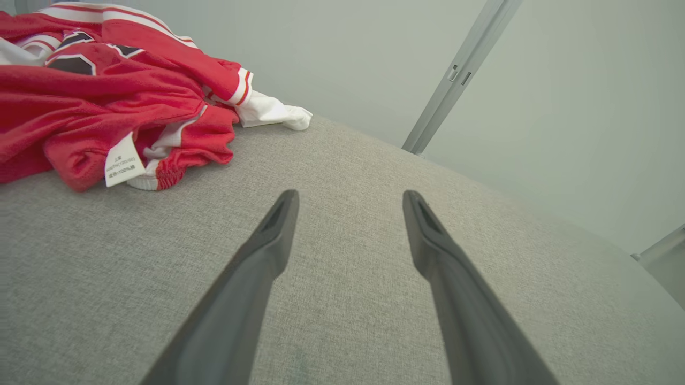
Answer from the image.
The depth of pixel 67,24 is 22.6 cm.
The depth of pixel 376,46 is 61.0 cm.
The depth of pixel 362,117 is 73.4 cm.
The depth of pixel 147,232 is 17.3 cm.
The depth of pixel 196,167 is 22.8 cm.
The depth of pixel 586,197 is 78.1 cm.
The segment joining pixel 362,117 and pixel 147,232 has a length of 63.3 cm.
